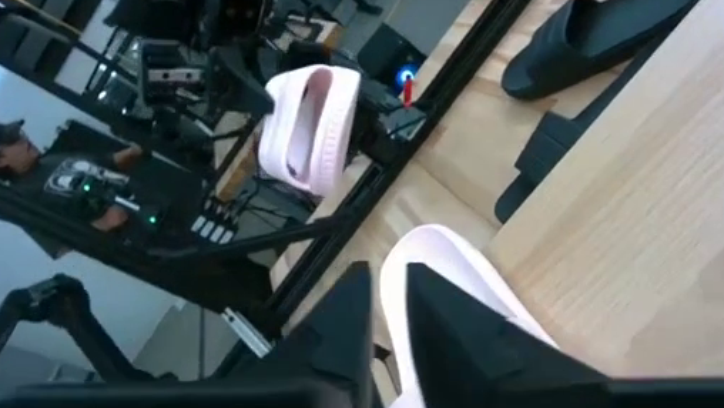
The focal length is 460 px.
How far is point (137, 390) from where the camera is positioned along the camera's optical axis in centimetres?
3.5

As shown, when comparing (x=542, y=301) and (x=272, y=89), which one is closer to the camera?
(x=542, y=301)

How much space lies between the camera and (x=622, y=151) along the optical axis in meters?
0.27

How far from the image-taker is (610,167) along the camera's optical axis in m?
0.27

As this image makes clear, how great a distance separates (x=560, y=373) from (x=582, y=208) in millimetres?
238

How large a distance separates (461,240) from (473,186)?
0.31 m

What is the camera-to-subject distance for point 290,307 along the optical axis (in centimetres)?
81.2

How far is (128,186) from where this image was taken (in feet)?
6.16

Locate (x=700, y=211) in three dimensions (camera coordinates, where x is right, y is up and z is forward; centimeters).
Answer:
(16.1, -0.4, 22.2)

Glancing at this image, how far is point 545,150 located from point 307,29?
1.67 m

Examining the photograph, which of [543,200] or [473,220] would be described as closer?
[543,200]

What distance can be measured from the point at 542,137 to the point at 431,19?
302.9 centimetres

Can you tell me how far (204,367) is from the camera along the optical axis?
328.9 centimetres

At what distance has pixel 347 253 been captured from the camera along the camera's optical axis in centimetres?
77.0

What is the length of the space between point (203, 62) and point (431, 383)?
1.300 ft

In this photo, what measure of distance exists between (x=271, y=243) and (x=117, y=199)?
1.41 metres

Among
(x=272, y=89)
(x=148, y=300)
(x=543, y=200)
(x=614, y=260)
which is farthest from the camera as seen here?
(x=148, y=300)

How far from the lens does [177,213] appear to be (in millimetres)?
1935

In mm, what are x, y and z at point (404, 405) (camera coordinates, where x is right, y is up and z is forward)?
(20, -96, 221)

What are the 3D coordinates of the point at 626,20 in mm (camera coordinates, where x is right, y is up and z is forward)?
(277, 192, 486)

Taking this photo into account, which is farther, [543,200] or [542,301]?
[543,200]

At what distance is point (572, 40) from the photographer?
526mm

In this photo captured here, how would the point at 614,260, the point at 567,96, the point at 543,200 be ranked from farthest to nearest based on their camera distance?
the point at 567,96
the point at 543,200
the point at 614,260
